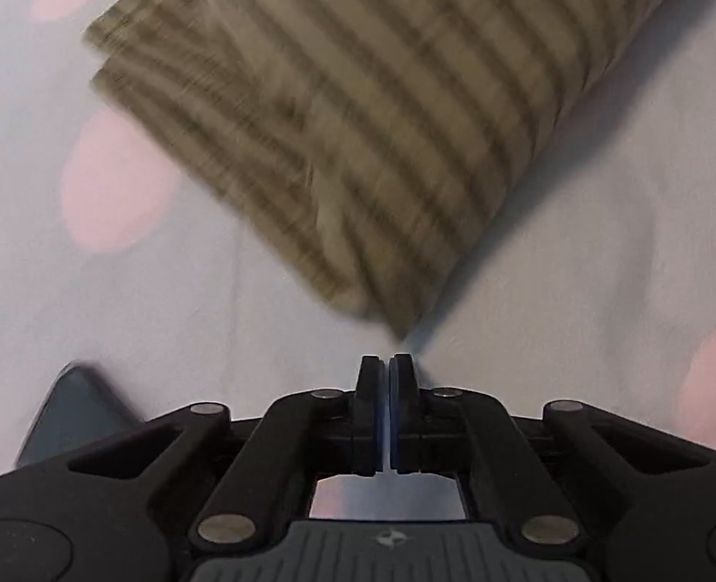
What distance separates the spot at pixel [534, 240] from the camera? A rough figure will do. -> 0.18 m
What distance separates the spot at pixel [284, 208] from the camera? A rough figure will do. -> 0.20 m
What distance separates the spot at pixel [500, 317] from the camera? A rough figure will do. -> 0.18 m
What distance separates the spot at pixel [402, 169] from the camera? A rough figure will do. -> 0.15 m
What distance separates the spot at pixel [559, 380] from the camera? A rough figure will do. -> 0.17 m
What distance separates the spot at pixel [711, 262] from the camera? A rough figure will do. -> 0.16 m
